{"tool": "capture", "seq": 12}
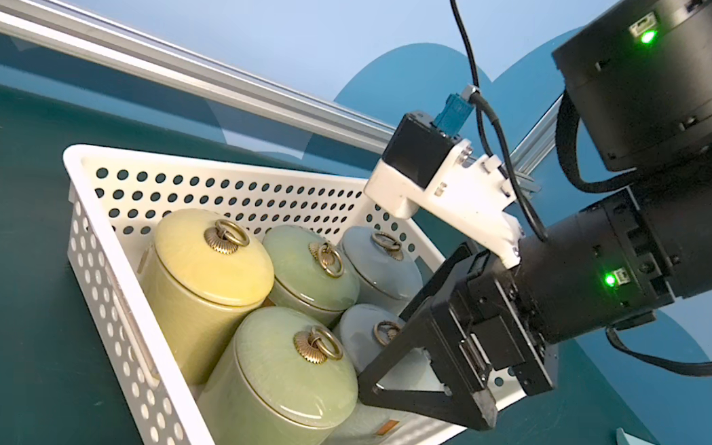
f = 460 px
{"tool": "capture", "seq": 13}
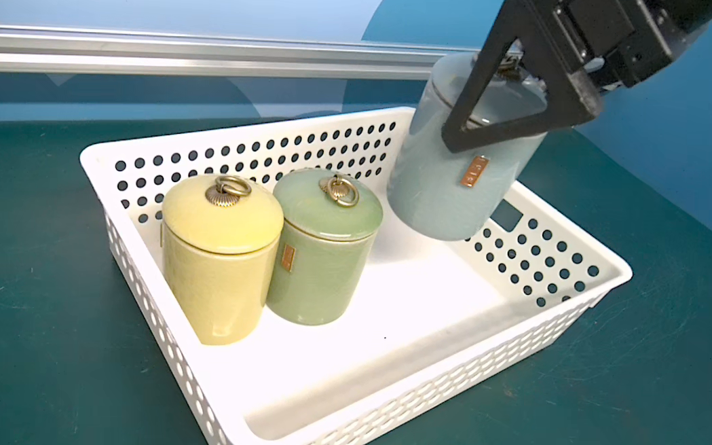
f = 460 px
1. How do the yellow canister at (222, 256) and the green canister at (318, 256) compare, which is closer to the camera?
the yellow canister
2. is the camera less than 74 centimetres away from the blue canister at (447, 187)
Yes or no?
yes
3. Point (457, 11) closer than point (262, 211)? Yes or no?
no
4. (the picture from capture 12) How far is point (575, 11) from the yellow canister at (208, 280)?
68.0 centimetres
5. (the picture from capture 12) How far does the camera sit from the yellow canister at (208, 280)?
24.5 centimetres
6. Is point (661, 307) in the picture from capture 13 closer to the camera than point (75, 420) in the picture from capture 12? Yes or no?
no
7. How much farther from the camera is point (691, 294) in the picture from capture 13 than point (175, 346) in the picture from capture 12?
28.8 centimetres
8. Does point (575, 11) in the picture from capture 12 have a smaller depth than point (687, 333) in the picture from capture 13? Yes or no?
no
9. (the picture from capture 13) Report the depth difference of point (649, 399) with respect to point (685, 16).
15.5 centimetres
